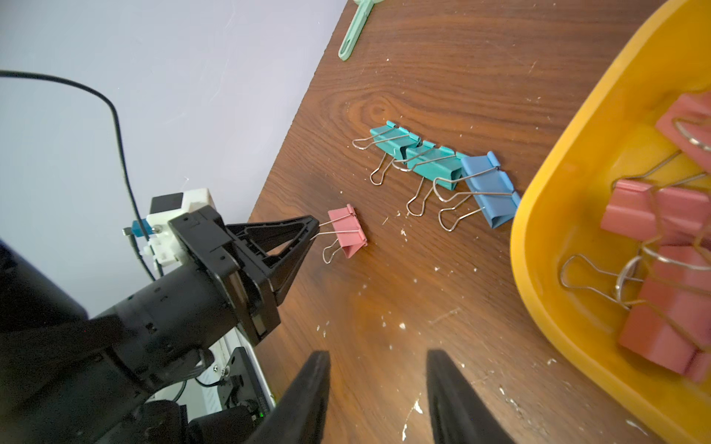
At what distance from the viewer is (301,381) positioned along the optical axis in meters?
0.074

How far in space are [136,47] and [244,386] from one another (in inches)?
16.85

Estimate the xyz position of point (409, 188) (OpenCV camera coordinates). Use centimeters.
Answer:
(4.3, -3.2, 24.2)

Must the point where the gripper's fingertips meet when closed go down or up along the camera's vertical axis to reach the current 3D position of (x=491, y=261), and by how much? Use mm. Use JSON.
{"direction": "up", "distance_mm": 25}

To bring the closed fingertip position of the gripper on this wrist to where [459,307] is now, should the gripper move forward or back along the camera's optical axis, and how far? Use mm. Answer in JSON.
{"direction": "forward", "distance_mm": 92}

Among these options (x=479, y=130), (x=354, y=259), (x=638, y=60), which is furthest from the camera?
(x=354, y=259)

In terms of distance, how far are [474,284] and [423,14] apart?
0.294 m

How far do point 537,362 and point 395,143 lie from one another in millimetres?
197

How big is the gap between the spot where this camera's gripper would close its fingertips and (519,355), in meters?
0.118

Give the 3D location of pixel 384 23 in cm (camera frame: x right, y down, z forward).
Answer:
(2.7, -25.5, 33.8)

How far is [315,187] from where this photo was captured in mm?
342

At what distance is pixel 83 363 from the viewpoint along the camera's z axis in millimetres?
134

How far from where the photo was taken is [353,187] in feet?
0.958

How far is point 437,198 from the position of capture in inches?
8.69

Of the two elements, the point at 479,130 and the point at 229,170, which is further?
the point at 229,170

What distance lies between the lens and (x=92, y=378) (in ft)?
0.441

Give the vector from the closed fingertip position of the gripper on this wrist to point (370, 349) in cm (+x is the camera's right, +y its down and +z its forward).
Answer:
(0.4, 5.6, 13.0)

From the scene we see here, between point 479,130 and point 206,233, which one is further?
point 479,130

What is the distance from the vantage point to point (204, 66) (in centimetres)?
36.7

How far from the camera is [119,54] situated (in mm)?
318

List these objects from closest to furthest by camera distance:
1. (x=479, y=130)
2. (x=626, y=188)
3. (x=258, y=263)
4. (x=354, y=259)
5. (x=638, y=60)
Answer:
(x=638, y=60)
(x=626, y=188)
(x=258, y=263)
(x=479, y=130)
(x=354, y=259)

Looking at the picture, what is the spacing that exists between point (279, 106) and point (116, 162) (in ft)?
0.829

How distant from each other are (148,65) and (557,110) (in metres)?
0.476

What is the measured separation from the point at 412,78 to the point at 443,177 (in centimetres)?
13.6

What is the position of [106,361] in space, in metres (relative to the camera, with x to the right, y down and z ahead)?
(-0.143, 0.071, 0.137)

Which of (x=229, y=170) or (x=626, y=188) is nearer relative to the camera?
(x=626, y=188)

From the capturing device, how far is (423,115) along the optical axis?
0.836 feet
